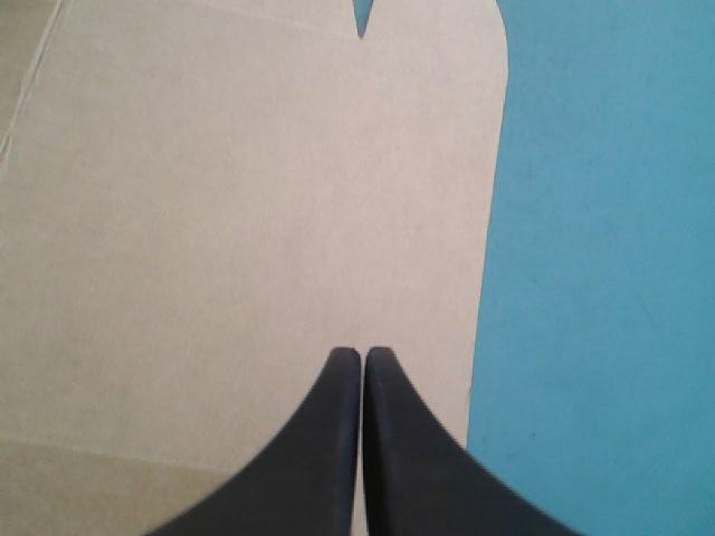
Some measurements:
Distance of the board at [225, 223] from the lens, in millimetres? 323
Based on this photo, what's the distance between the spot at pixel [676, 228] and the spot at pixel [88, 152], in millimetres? 367
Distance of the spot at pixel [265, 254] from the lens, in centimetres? 32.0
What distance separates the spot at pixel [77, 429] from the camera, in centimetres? 28.1
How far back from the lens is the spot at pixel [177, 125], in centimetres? 33.6
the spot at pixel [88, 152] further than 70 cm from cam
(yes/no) No
